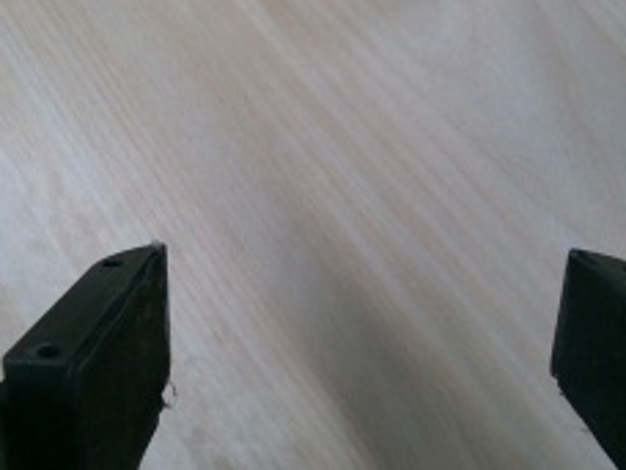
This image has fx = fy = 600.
Distance of the surface at [267, 380] from the lens? Answer in millimeters. Just the number.

144

how far away is the surface at [487, 180] from the surface at [267, 380]
Answer in millimeters. Just the number.

71

How far does the surface at [59, 61] lie from the point of view of this shot? Answer in millimeters. Just the number.

158

Measure how far the surface at [410, 72] and the surface at [59, 61] are from each other. Answer in millimeters. Just the number.

93

Measure the surface at [580, 446] to the surface at [177, 438], straight line. Answer in millimeters. Just the number.

94

Give me the depth of the surface at [580, 446]. Answer in millimeters. Just the number.

135

Give me the depth of the surface at [531, 289]. Answer in millimeters. Just the number.

140

